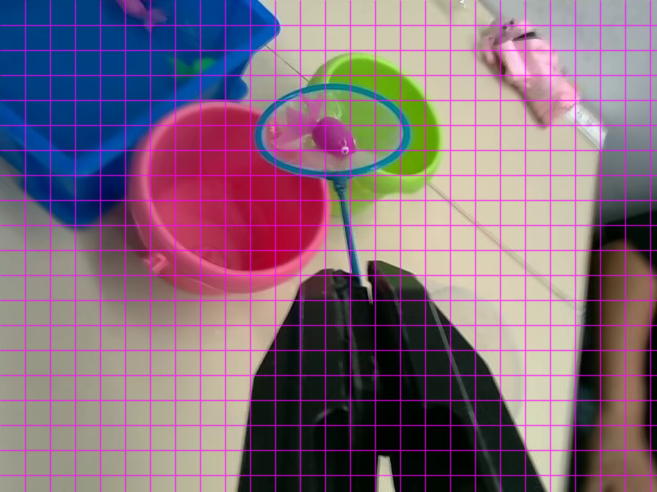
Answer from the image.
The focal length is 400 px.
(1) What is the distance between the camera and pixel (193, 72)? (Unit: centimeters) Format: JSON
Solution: {"answer_cm": 32.8}
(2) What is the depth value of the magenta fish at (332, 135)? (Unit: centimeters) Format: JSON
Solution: {"answer_cm": 20.3}
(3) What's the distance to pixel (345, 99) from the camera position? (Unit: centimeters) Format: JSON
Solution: {"answer_cm": 21.5}
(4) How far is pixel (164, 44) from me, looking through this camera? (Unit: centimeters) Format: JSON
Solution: {"answer_cm": 32.7}
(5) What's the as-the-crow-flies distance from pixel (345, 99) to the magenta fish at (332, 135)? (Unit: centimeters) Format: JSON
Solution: {"answer_cm": 2.7}
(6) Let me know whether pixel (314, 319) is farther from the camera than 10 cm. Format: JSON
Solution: {"answer": false}
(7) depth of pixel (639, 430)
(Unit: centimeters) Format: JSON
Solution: {"answer_cm": 54.9}
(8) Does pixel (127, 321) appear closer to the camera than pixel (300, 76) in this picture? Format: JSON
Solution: {"answer": true}
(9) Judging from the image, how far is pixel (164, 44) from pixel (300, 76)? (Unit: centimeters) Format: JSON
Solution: {"answer_cm": 12.2}
